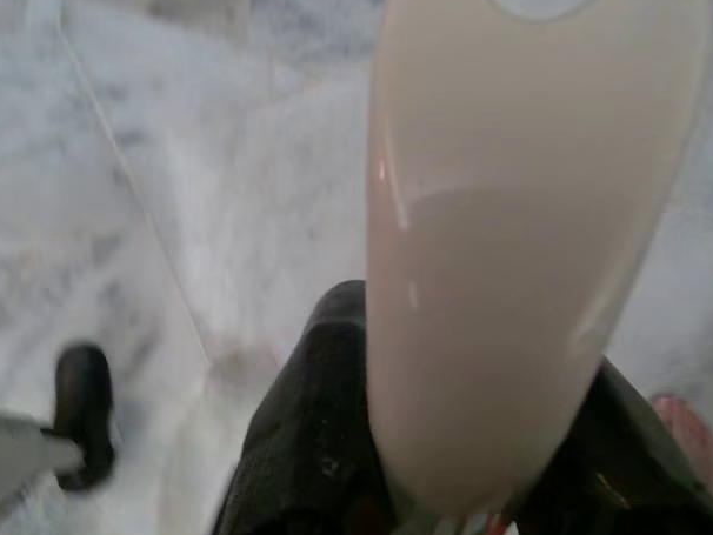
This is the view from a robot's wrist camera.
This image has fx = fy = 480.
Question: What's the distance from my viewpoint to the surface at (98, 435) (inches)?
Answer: 22 inches

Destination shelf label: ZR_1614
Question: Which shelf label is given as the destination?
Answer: The destination shelf label is ZR_1614.

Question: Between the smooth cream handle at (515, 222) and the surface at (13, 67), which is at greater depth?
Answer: the surface at (13, 67)

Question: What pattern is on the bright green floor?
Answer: The floor isn't bright green; it is whitish with grey markings.

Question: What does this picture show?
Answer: A smooth cream object, wide at the top and narrower at the bottom, is seen up close in front of dark gripper parts, with a pale marbled floor behind and what looks like a black shoe at the left.

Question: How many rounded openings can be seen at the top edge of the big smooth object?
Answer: Just one

